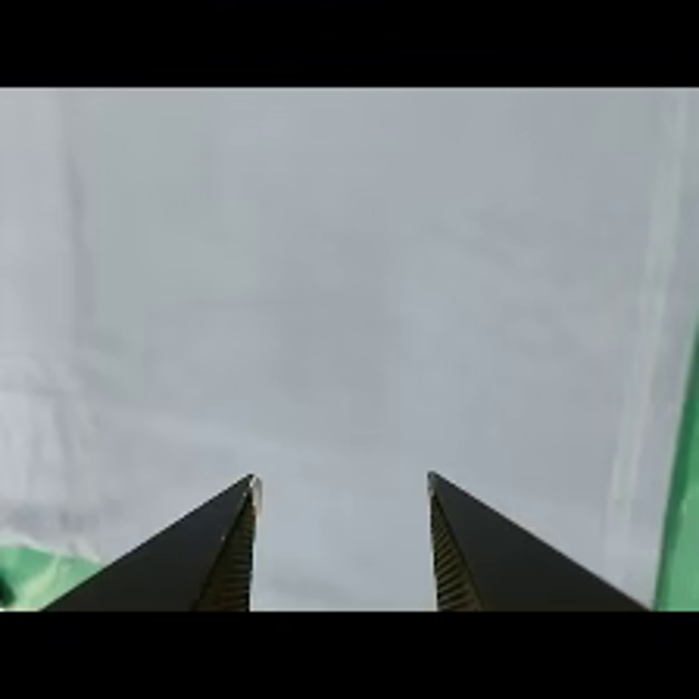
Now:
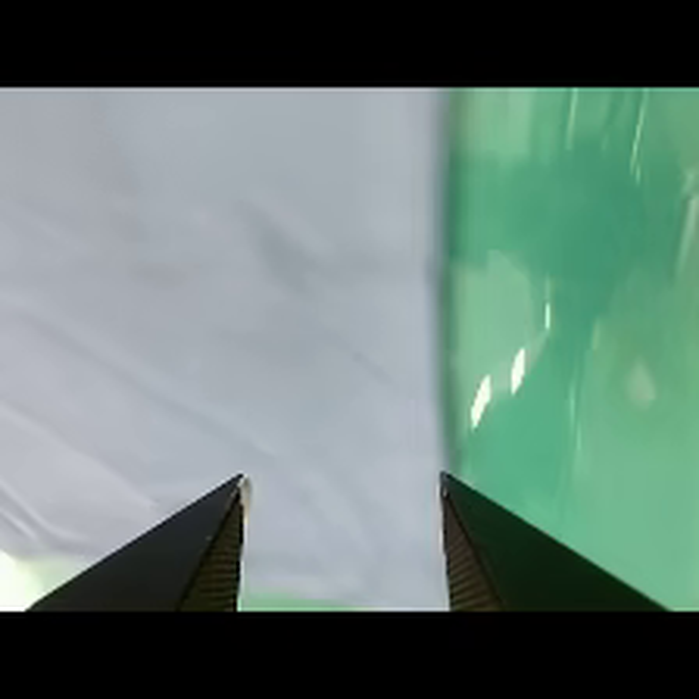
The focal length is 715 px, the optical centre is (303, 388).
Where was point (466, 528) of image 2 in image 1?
on the gripper
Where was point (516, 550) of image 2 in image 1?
on the gripper
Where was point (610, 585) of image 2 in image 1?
on the gripper
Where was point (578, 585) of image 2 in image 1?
on the gripper
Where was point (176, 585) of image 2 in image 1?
on the gripper
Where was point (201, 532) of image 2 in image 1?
on the gripper
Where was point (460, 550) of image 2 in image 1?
on the gripper
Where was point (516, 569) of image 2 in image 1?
on the gripper
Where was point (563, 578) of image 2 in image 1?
on the gripper
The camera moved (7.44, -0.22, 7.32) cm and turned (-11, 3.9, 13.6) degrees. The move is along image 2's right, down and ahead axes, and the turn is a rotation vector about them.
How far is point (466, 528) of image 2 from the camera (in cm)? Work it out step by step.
In image 1: it moves with the camera, so can't triangulate
Depth by eye ≈ 14.6 cm
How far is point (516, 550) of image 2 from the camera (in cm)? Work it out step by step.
In image 1: it moves with the camera, so can't triangulate
Depth by eye ≈ 12.5 cm
